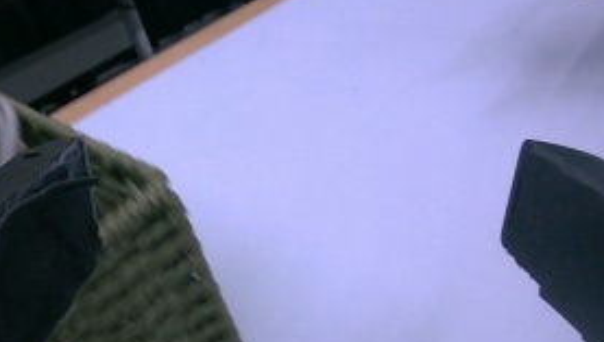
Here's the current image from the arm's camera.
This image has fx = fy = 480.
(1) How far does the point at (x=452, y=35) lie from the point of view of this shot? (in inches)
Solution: 19.0 inches.
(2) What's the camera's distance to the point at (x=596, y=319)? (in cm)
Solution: 7.5 centimetres.
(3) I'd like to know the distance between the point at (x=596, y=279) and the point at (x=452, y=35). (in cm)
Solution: 44.5 centimetres.
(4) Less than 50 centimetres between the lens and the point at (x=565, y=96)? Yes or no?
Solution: Yes.
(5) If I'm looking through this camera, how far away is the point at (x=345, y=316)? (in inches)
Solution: 9.4 inches.
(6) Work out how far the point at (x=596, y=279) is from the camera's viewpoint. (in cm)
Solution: 7.5 centimetres.
